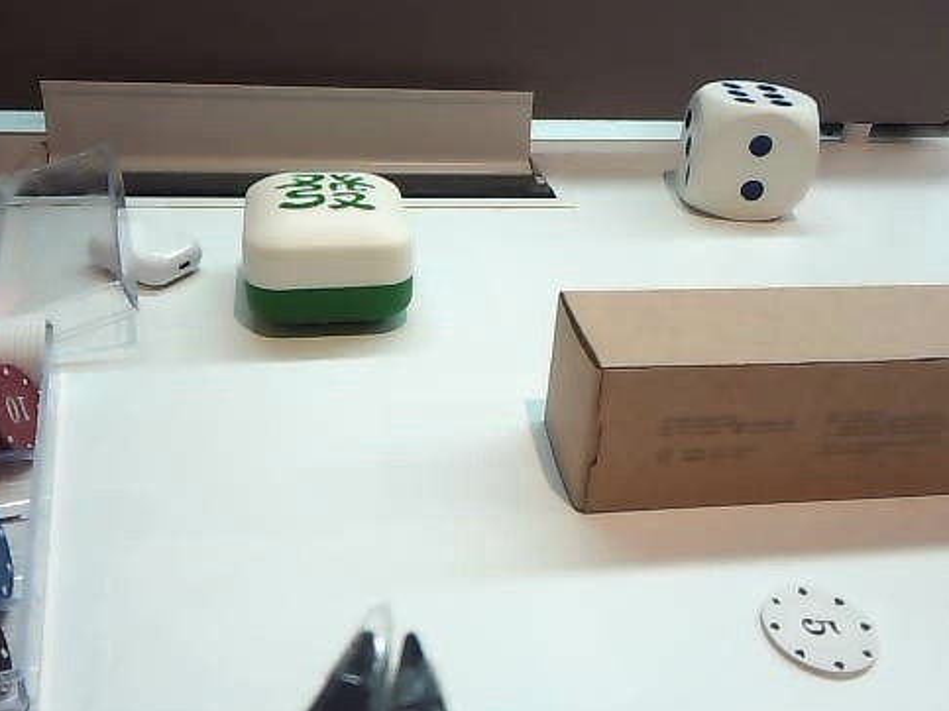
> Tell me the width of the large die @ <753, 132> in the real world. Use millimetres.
91 mm
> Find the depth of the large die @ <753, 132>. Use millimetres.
608 mm
